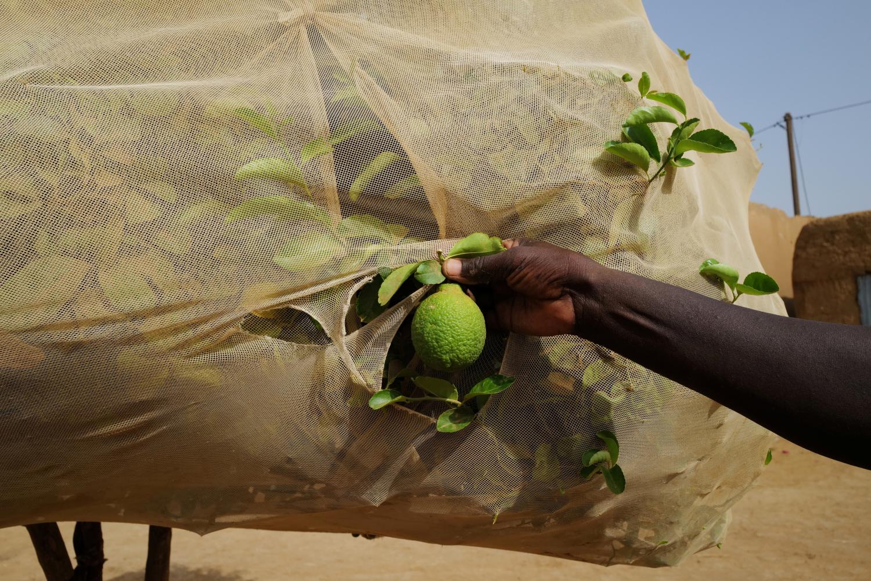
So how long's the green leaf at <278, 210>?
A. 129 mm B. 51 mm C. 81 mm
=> C
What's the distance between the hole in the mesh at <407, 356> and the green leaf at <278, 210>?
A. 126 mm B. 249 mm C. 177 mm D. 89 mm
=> C
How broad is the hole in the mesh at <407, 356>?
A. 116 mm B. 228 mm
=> A
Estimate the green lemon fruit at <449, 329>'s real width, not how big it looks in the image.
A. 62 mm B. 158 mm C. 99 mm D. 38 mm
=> A
